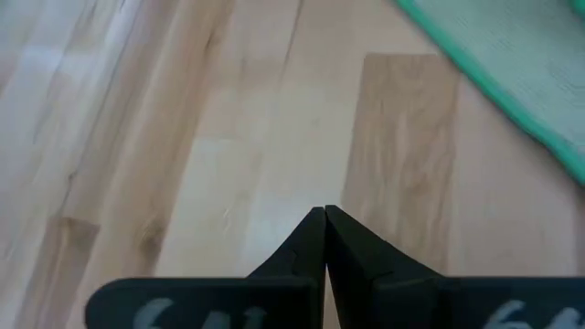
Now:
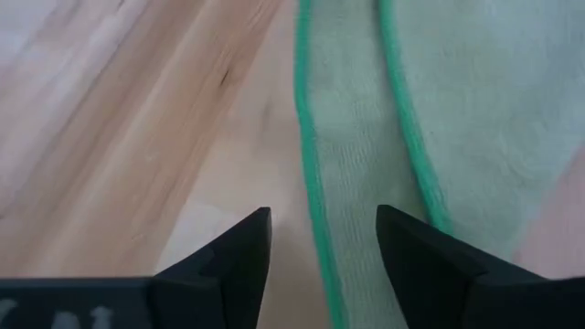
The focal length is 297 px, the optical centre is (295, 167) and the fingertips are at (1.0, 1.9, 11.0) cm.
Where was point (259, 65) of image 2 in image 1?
[234, 24]
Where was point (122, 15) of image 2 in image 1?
[126, 12]
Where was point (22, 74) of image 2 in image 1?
[65, 76]
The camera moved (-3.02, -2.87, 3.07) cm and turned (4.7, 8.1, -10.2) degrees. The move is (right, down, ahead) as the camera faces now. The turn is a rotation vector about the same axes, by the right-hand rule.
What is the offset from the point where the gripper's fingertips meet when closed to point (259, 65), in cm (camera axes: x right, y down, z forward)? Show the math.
Same point in image 1: (234, 24)
Lens distortion: small
Without the rotation = (234, 24) rotated by (-4.7, -8.1, 10.2) degrees = (217, 37)
Disparity in x = 217 - 259 = -42 px
Pixels from centre = 217 - 295 = -78 px
Depth = (focal length * move right - pixels from centre * move ahead) / disparity = (297 * (-3.02) - (-78) * 3.07) / (-42) = (-896.94 - (-239.46)) / (-42) = -657.48 / (-42) = 15.7 cm
Right of the camera = (x - centre x) * depth / focal length = (259 - 295) * 15.7 / 297 = -1.9 cm
Down from the camera = (y - centre y) * depth / focal length = (65 - 167) * 15.7 / 297 = -5.4 cm
Offset = (right, down, depth) - fingertips = (-1.9, -5.4, 15.7) - (1.0, 1.9, 11.0) = (-2.9, -7.3, 4.7) cm
Would the fingertips close on that exact spot? no
